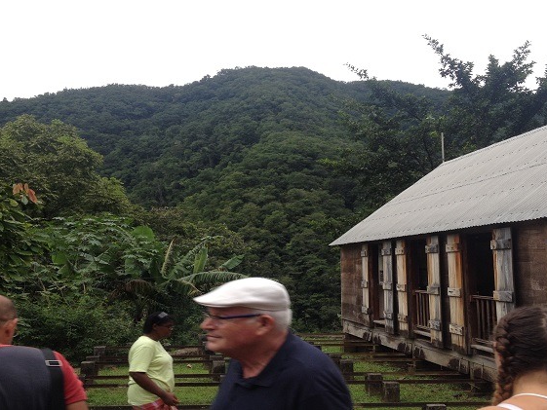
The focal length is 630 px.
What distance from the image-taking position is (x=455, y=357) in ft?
37.5

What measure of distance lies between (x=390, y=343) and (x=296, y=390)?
12.8 m

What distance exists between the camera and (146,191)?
4462cm

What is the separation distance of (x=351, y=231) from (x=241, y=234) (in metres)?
18.1

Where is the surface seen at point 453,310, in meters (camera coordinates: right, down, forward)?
(3.26, 1.90, 11.29)

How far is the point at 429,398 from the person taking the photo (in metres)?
10.2

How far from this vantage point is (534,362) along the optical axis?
250 centimetres

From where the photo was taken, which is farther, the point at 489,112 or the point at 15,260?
the point at 489,112

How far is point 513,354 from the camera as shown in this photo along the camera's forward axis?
8.34ft

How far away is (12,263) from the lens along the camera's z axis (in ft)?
24.8

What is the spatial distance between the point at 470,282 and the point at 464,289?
30 cm

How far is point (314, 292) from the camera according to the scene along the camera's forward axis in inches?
1355

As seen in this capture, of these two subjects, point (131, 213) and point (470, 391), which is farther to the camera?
point (131, 213)

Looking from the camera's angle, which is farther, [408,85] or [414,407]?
[408,85]

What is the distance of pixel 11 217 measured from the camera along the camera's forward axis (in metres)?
7.34

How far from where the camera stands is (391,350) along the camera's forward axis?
16.6 meters

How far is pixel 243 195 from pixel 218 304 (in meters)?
38.1

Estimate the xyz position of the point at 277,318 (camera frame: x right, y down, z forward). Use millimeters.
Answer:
(18, 506, 2806)

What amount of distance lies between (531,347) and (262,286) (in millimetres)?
1144

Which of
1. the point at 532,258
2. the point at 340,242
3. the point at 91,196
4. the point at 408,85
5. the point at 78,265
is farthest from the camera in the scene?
the point at 408,85

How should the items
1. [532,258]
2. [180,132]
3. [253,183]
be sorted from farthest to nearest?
[180,132] → [253,183] → [532,258]

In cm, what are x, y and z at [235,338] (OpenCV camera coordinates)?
(-17, 59, 278)

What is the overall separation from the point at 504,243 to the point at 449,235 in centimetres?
183
